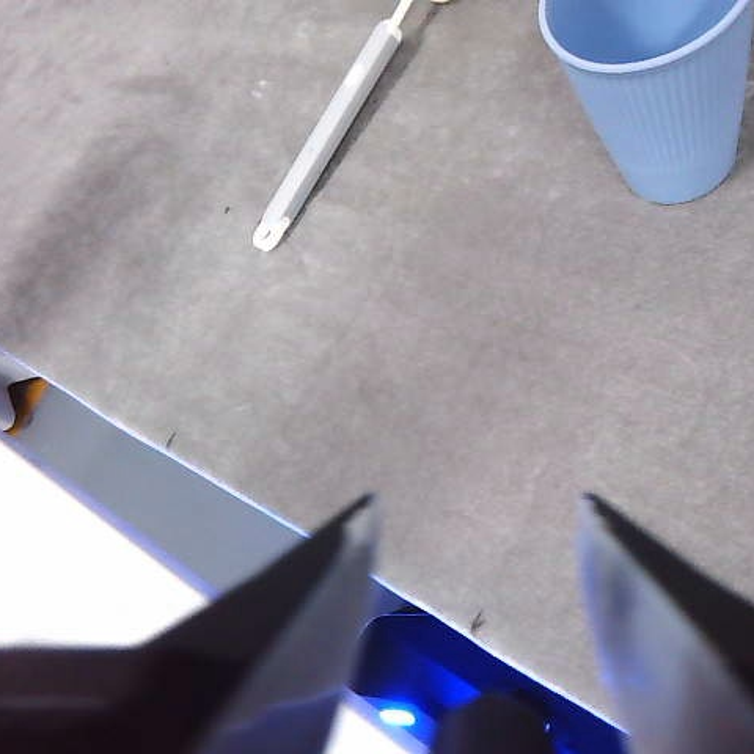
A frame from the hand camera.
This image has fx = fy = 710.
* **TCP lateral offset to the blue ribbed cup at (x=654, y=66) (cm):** right 6.3
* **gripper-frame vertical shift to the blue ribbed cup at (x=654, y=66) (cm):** up 8.3
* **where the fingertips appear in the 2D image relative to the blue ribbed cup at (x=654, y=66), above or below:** below
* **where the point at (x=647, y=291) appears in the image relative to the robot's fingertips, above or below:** above
